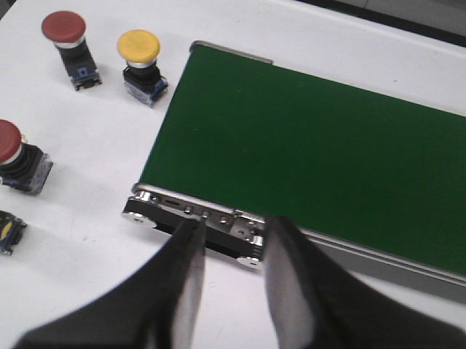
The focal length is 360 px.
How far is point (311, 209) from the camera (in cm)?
27.9
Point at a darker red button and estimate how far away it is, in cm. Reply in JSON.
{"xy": [63, 25], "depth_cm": 32.6}
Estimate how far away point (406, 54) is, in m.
0.458
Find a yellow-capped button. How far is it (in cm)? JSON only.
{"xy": [138, 45], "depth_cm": 32.4}
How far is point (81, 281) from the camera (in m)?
0.302
